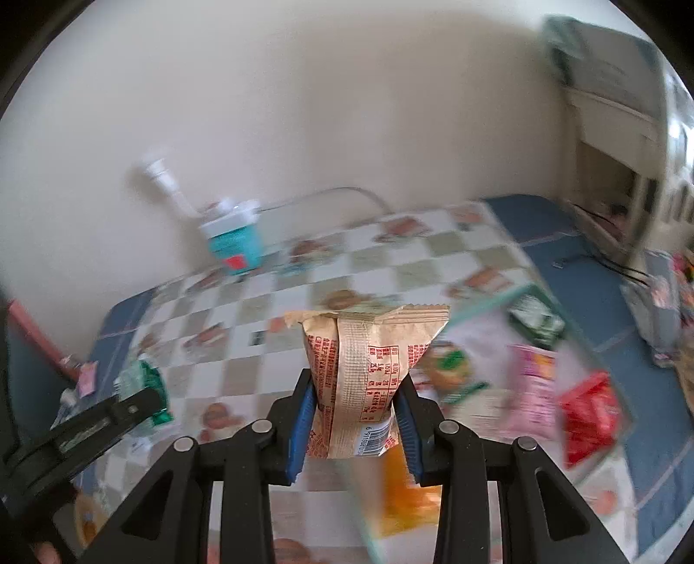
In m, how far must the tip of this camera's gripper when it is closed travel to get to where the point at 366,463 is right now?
0.16

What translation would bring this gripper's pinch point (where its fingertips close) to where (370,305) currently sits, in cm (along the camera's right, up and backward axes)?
(2.5, 3.7, -24.0)

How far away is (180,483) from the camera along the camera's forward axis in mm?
48

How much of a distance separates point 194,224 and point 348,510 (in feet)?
1.90

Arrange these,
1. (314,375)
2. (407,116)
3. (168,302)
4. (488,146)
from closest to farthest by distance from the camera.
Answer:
(314,375)
(407,116)
(488,146)
(168,302)

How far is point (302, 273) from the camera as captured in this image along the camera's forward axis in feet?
1.49

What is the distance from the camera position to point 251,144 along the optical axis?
1.268 ft

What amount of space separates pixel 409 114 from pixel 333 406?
1.561 ft

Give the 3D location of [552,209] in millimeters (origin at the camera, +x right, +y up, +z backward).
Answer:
(434, 208, -427)

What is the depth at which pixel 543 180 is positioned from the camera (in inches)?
17.75

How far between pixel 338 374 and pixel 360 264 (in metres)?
0.34

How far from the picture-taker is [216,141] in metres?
0.37

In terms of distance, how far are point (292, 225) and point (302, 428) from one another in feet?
1.62

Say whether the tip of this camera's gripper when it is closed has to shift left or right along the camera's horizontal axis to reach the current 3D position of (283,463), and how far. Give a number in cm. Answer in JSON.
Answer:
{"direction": "left", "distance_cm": 2.1}

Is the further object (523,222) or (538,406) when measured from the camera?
(523,222)

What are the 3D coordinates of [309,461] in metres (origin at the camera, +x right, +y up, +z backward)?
(-0.044, -0.163, -0.244)

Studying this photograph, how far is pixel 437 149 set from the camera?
424 mm

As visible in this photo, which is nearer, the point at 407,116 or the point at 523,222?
the point at 407,116

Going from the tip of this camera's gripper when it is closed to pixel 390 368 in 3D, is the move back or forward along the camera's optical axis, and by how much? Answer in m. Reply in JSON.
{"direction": "back", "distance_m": 0.026}

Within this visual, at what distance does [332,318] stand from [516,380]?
21.6cm

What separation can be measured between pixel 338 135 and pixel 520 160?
0.39 meters

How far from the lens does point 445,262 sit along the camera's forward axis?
38.9cm

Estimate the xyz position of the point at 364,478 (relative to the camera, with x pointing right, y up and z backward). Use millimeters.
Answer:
(12, -167, -220)

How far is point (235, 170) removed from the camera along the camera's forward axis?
0.42 m

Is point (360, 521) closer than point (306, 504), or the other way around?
point (360, 521)

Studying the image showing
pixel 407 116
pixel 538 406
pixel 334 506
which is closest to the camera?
pixel 538 406

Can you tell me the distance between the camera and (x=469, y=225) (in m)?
0.44
